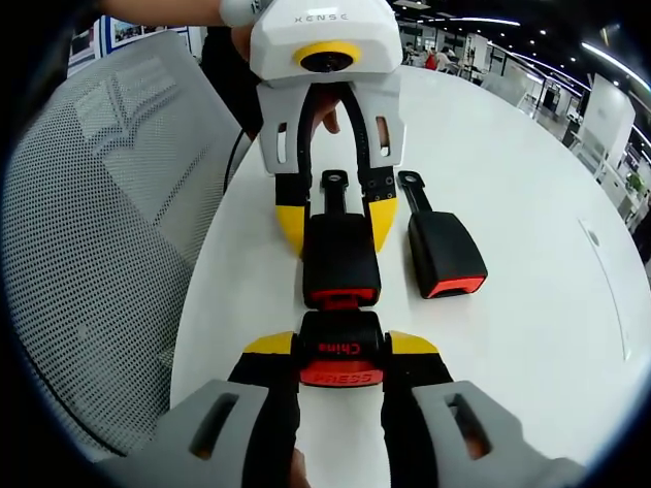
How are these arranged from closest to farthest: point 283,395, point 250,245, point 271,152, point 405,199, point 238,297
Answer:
point 283,395 < point 271,152 < point 238,297 < point 250,245 < point 405,199

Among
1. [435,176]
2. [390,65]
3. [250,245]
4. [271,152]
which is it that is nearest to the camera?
[390,65]

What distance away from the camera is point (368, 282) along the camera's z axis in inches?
5.25

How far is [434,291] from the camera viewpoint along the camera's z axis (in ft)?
0.45

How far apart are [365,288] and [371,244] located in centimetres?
3.7

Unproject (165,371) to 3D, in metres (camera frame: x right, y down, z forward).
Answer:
(-0.133, 0.105, 0.121)

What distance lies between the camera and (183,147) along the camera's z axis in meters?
0.20

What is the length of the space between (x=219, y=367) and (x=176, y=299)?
0.09m

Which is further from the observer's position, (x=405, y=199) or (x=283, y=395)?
(x=405, y=199)

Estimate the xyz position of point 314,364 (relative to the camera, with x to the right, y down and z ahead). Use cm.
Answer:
(-0.7, 6.6, 10.8)

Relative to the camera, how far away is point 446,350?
0.413ft

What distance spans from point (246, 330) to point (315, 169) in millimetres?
198

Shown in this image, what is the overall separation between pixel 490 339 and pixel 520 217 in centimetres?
19.4

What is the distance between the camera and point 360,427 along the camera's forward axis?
9.9 cm

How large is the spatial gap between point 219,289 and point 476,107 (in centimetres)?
80.3

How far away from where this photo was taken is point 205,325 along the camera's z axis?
14.2 centimetres

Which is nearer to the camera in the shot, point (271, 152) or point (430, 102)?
point (271, 152)

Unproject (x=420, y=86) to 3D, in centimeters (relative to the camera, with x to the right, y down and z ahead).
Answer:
(33.3, -56.4, 57.6)

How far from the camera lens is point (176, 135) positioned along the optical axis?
0.19 meters

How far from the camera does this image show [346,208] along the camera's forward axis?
21.2 cm

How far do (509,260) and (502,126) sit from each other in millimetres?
539

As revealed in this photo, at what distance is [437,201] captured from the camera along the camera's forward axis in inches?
8.68

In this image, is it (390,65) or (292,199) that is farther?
(292,199)
